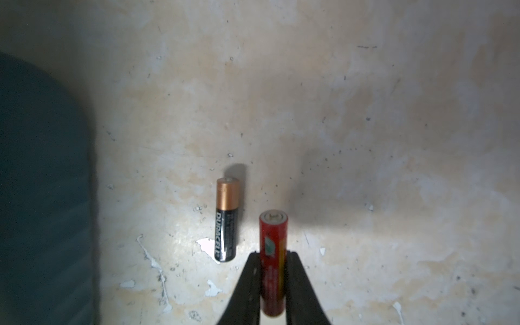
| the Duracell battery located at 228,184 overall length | 49 mm |
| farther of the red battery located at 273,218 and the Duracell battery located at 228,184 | The Duracell battery |
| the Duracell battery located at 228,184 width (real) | 13 mm |
